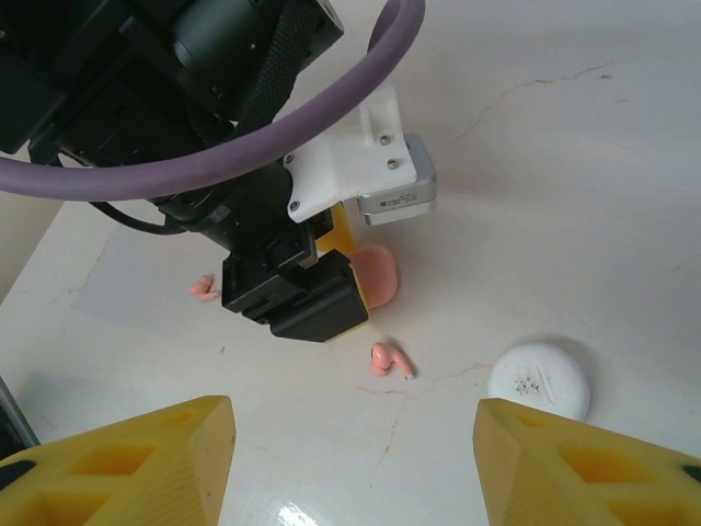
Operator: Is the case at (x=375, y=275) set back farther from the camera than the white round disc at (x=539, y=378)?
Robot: yes
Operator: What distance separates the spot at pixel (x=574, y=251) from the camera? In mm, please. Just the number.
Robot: 254
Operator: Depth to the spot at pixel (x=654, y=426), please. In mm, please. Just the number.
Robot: 205
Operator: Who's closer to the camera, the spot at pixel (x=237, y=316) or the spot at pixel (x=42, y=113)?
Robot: spot at pixel (x=42, y=113)
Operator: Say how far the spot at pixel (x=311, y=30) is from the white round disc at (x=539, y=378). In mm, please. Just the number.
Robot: 193
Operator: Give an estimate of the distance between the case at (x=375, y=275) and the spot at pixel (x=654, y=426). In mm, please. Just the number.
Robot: 173
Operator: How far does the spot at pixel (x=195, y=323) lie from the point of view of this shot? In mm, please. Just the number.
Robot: 402
